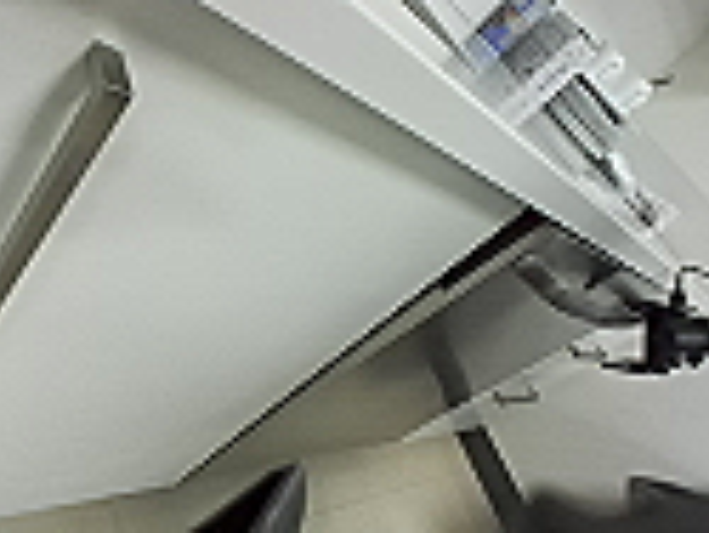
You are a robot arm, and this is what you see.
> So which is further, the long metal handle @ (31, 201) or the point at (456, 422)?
point at (456, 422)
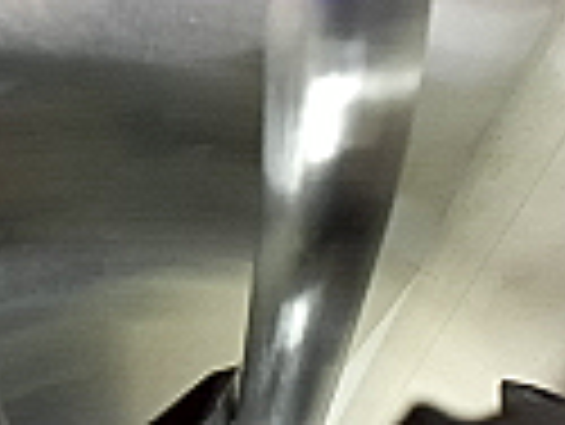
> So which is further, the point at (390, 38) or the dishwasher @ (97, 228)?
dishwasher @ (97, 228)
